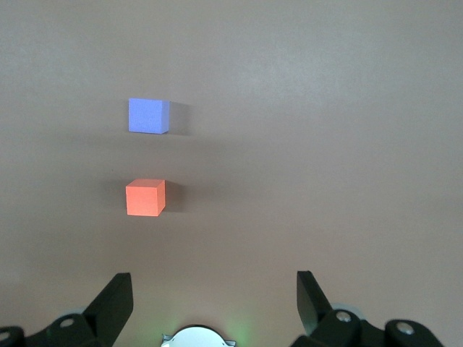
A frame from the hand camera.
To bring the orange block @ (145, 194) within the gripper's grasp, should the gripper travel toward the camera image's right side?
No.
If the image is split into two equal columns numbered 0 and 1 from the left, which holds the orange block @ (145, 194), column 0 or column 1?
Column 0.
